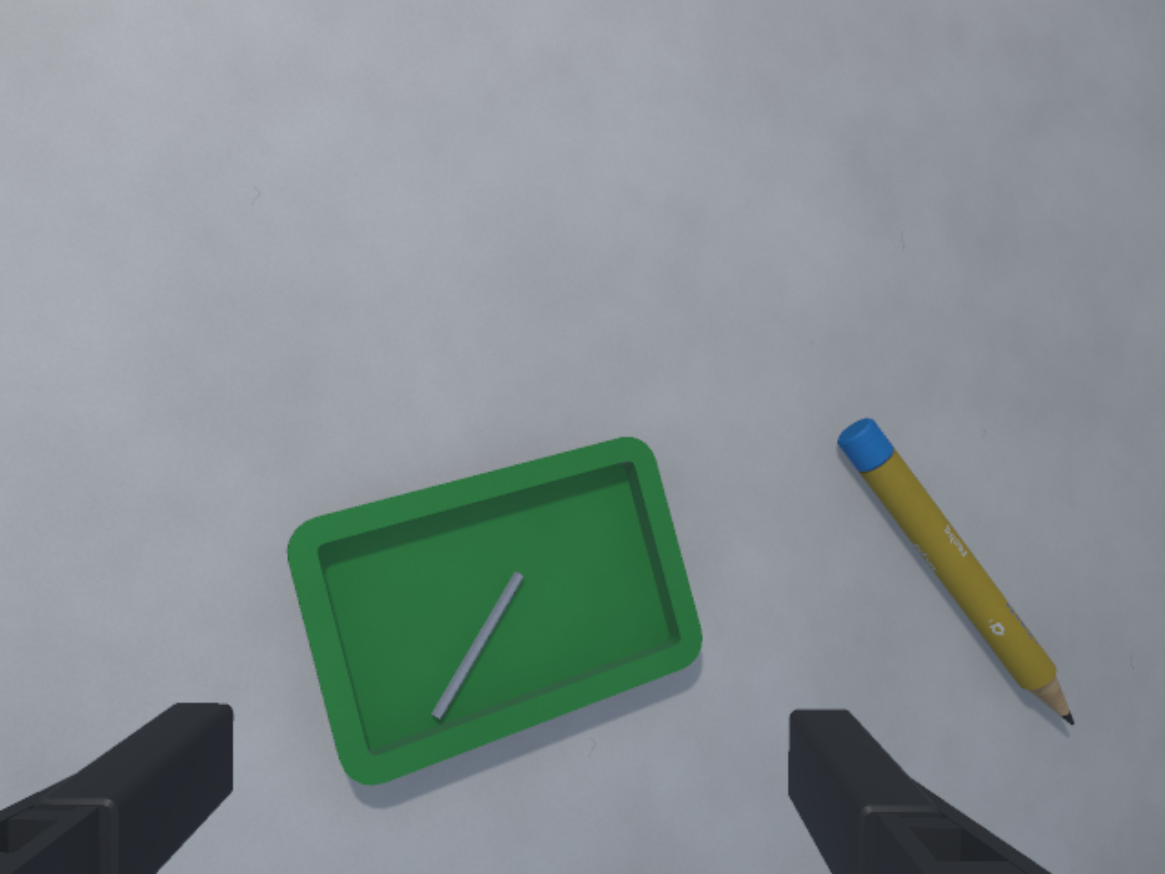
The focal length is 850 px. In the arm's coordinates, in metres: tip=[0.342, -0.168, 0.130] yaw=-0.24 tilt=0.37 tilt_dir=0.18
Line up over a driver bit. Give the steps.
Driver bit: pixel (477, 645)
Spot straight below the gripper: (405, 659)
Gap right in the image ~ 0.020 m
Gap up in the image ~ 0.004 m
Image right, in the arm's axes = (cos(yaw), sin(yaw)) = (cos(-0.24), sin(-0.24)) = (0.971, -0.238)
Image up, in the arm's axes = (-sin(yaw), cos(yaw)) = (0.238, 0.971)
Move = gap right * image right + gap up * image up = 0.020 * (0.971, -0.238) + 0.004 * (0.238, 0.971) = (0.020, -0.001) m
Goal = tip + move = (0.342, -0.168) + (0.020, -0.001) = (0.362, -0.169) m
Distance to move = sqrt(0.020**2 + (-0.001)**2) = 0.02002 m
Lined up before moving (within 0.02 m)? 0.02002 >= 0.02, so no
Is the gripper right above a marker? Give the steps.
Marker: pixel (952, 561)
Spot straight below the gripper: (405, 659)
Gap right in the image ~ 0.181 m
Gap up in the image ~ 0.028 m
Image right, in the arm's axes = (cos(yaw), sin(yaw)) = (cos(-0.24), sin(-0.24)) = (0.971, -0.238)
Image up, in the arm's axes = (-sin(yaw), cos(yaw)) = (0.238, 0.971)
Move = gap right * image right + gap up * image up = 0.181 * (0.971, -0.238) + 0.028 * (0.238, 0.971) = (0.182, -0.016) m
Goal = tip + move = (0.342, -0.168) + (0.182, -0.016) = (0.524, -0.184) m
Distance to move = sqrt(0.182**2 + (-0.016)**2) = 0.183 m
Lined up (within 0.02 m)? 0.183 >= 0.02, so no
